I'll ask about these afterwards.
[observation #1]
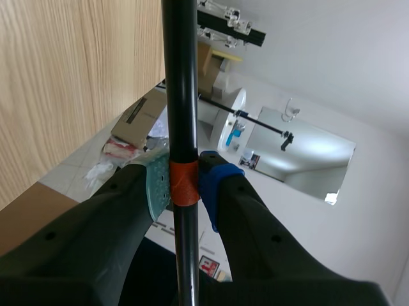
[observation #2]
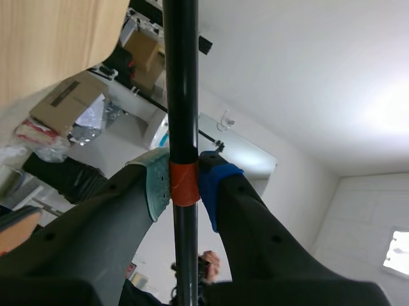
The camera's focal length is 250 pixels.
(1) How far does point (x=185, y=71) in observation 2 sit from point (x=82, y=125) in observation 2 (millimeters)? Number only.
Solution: 1872
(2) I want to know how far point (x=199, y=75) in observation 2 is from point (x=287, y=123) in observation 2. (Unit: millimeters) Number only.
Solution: 889
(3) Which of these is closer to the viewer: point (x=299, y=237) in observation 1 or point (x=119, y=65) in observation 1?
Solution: point (x=119, y=65) in observation 1
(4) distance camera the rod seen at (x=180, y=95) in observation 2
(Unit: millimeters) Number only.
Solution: 100
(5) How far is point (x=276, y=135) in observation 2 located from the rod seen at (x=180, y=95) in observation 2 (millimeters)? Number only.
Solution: 2518
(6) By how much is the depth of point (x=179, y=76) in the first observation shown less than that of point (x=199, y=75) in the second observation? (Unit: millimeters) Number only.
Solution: 2162
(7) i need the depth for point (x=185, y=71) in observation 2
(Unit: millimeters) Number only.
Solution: 96
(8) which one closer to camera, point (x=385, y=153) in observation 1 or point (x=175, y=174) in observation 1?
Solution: point (x=175, y=174) in observation 1
